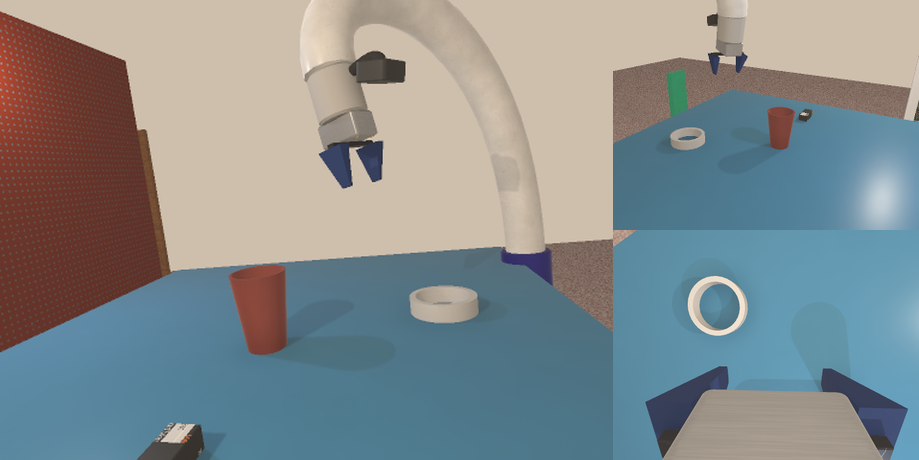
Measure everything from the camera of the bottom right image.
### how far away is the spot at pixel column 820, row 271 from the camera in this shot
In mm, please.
I'd say 287 mm.

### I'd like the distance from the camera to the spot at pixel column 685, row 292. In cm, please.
The camera is 31.1 cm from the spot at pixel column 685, row 292.

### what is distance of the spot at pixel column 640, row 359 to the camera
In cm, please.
34.1 cm, roughly.

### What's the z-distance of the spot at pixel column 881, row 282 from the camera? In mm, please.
Somewhere near 282 mm.

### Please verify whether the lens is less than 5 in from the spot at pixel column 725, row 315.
no

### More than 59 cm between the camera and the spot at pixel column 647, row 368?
no

